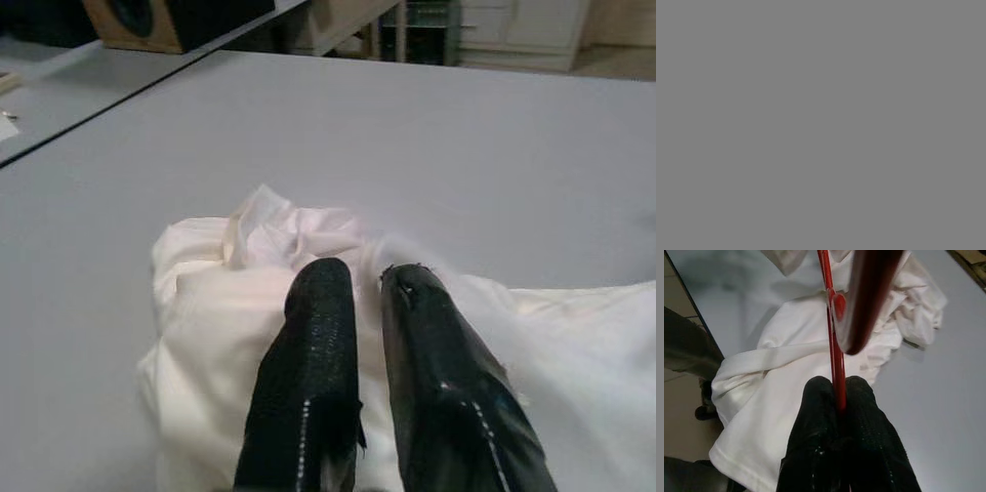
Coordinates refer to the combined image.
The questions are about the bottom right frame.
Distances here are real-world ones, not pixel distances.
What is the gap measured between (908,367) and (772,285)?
0.231 m

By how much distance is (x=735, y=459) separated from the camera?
17.6 cm

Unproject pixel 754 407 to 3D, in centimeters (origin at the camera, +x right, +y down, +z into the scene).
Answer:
(-6.5, 3.6, 19.8)

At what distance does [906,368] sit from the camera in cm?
30.5

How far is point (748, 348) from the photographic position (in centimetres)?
22.9

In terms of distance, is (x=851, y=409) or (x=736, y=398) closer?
(x=851, y=409)

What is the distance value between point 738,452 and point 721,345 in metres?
0.112

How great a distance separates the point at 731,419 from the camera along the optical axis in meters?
0.192

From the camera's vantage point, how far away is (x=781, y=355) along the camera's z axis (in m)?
0.216

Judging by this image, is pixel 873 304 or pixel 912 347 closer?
pixel 873 304

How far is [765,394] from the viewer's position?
0.204 metres

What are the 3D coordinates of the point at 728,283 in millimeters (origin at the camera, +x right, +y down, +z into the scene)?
(-119, -111, 262)

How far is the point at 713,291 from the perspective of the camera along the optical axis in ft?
0.818

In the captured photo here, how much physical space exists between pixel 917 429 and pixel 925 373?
0.097m

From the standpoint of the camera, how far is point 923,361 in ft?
1.067

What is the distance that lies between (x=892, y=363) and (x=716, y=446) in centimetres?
24.0
